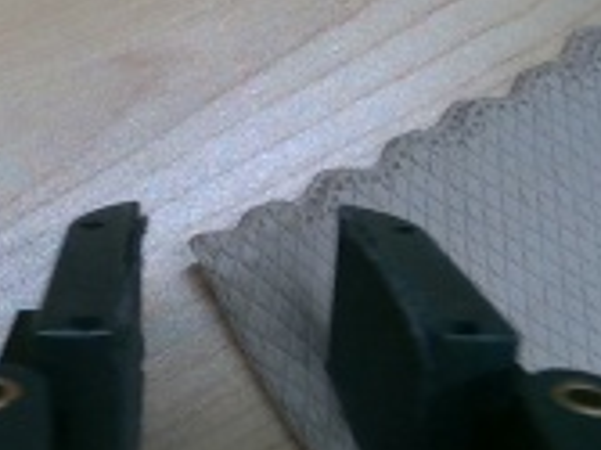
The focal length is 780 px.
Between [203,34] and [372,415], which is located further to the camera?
[203,34]

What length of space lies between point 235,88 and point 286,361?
4.6cm

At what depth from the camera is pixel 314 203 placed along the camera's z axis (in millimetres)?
123

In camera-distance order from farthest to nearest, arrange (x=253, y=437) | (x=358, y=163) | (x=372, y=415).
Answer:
(x=358, y=163), (x=253, y=437), (x=372, y=415)

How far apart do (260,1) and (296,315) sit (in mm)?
58

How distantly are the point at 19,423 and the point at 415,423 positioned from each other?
3.6 centimetres

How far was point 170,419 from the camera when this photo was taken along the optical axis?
0.348 feet

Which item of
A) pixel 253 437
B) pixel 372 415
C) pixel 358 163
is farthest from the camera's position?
pixel 358 163

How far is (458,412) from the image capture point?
7.5cm

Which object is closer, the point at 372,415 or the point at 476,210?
the point at 372,415

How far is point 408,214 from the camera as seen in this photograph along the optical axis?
0.125 meters

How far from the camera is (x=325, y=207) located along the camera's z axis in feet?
0.399

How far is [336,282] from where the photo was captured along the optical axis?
0.094 metres

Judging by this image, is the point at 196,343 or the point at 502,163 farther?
the point at 502,163

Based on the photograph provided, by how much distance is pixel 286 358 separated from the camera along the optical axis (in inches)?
4.44

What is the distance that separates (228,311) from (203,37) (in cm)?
4.8

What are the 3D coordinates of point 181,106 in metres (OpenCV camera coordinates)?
(-0.019, -0.019, 0.125)

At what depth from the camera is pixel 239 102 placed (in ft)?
0.420

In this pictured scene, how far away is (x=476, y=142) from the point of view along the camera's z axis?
135 mm

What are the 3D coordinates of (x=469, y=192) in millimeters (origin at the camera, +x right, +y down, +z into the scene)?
(26, -5, 131)

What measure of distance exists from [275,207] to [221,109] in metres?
0.019

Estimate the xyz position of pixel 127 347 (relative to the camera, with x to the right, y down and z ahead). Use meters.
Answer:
(-0.017, 0.012, 0.076)
